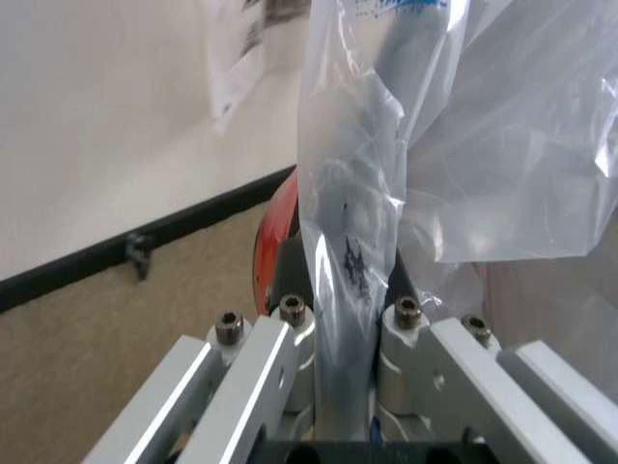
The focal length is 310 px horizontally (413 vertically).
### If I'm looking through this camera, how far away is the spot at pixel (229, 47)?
about 34.7 centimeters

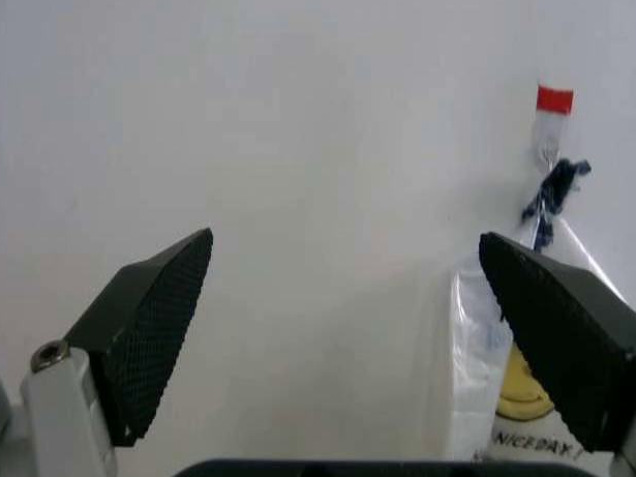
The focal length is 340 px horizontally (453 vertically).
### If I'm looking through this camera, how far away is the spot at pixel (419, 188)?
about 44.7 centimeters

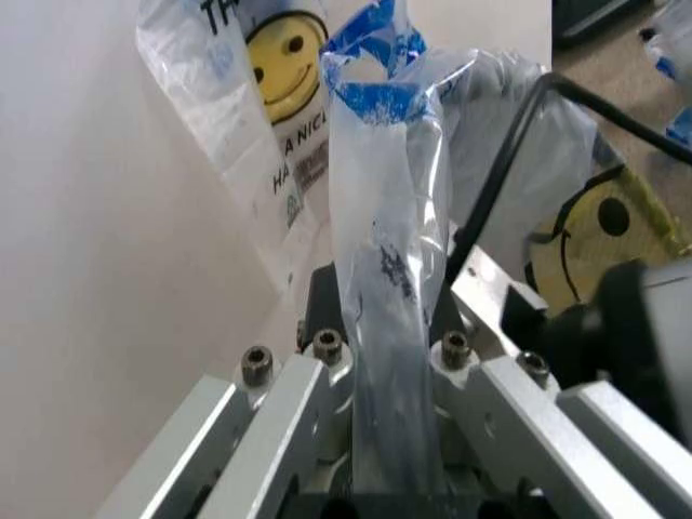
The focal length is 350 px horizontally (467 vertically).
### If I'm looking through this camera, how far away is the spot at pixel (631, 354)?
about 11.7 centimeters

